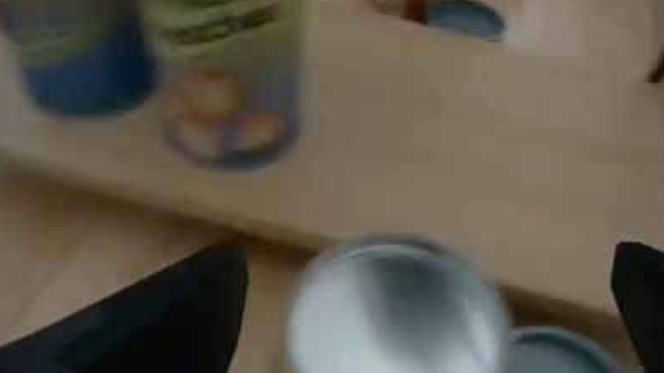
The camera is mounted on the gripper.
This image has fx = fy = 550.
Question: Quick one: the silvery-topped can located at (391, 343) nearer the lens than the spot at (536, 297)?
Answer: Yes.

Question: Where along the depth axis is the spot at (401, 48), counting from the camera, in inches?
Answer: 14 in.

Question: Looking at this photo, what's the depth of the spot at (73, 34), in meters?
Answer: 0.26 m.

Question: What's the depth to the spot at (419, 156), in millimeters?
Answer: 292 mm.

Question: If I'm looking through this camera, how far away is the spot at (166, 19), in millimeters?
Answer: 234 mm.

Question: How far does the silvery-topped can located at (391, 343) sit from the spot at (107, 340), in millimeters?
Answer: 115 mm.

